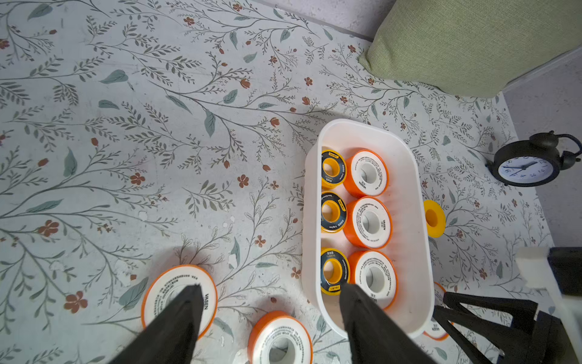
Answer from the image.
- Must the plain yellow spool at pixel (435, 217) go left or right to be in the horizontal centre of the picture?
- Left
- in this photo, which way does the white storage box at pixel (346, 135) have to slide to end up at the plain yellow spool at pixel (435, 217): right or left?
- Right
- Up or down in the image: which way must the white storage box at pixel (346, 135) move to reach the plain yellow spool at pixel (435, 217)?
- Down
